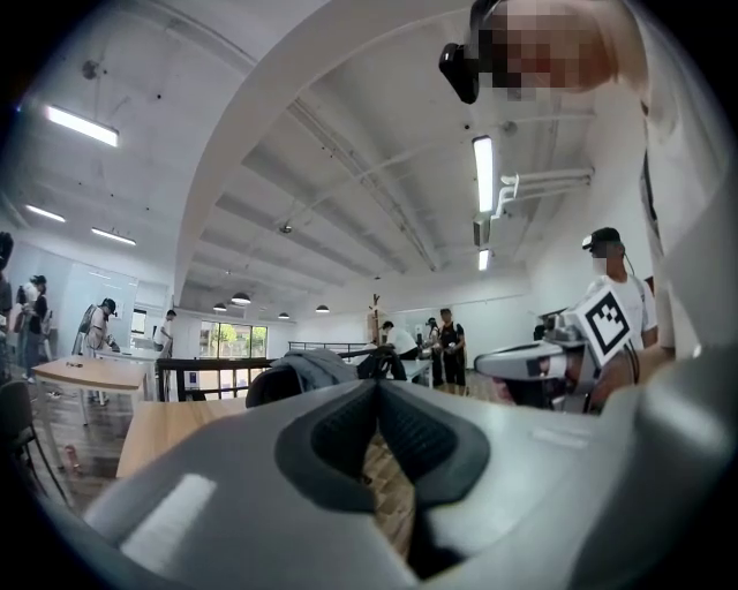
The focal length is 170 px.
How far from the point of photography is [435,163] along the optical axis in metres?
2.104

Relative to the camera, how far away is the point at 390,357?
56.43 inches

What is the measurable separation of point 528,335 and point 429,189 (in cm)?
505.8

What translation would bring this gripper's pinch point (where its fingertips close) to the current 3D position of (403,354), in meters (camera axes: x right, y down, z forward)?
(0.535, 1.140, 3.209)

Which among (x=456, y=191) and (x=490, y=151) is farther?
(x=456, y=191)

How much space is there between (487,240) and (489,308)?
9.754 ft

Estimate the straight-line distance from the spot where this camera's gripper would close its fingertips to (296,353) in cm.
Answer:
45.3

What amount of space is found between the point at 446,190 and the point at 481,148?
56.06 inches

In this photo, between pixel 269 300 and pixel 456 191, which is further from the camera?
pixel 269 300

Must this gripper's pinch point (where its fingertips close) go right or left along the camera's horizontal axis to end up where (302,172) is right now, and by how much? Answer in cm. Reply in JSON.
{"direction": "left", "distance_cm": 118.7}

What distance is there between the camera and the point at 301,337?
753.9 centimetres

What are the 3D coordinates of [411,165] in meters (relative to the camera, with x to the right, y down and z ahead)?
(0.522, -1.906, 2.191)

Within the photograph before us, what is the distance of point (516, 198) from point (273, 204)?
413.5cm

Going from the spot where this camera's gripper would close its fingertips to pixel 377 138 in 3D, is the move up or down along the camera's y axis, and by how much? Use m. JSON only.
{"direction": "up", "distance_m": 2.061}

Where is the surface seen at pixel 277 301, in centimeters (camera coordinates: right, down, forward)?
(-431.5, 30.7, 703.5)

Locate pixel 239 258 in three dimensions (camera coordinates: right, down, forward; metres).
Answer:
(-4.263, -1.120, 4.569)

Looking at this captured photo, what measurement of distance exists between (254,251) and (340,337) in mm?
4609

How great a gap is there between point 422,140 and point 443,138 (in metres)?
0.346

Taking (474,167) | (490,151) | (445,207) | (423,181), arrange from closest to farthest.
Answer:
1. (490,151)
2. (474,167)
3. (423,181)
4. (445,207)

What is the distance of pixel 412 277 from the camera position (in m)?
6.385

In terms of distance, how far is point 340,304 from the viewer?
748.7cm

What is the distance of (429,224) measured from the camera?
3.641 meters

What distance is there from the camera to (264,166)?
2060 mm

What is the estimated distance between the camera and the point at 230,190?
7.999 ft

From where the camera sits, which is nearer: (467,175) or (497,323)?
(467,175)

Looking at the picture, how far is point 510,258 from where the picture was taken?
4.497m

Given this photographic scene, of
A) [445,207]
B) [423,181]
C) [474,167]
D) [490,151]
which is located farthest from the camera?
[445,207]
